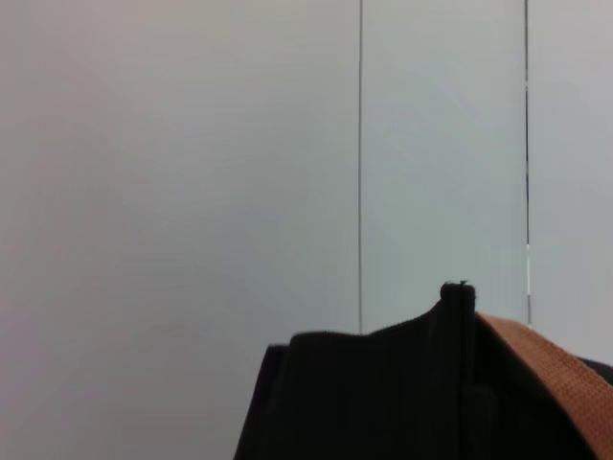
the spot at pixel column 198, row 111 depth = 0.466 metres
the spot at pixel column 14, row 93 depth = 0.368 metres
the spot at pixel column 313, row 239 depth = 0.560 metres
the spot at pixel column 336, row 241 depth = 0.585 metres
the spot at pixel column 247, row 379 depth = 0.494 metres
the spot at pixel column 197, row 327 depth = 0.459 metres
